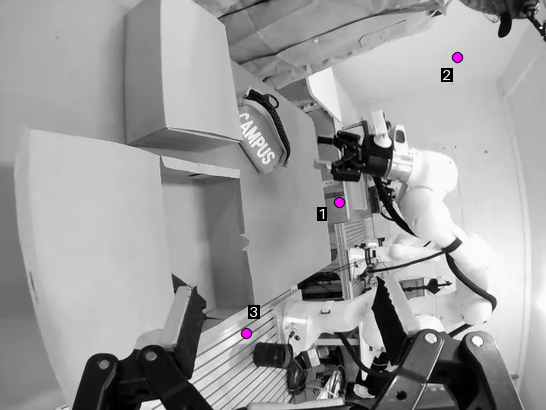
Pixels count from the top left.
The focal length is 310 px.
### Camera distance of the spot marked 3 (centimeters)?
85.9

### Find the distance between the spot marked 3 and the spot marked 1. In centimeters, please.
172.9

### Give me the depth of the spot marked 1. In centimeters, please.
242.4

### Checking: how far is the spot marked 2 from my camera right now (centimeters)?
270.8

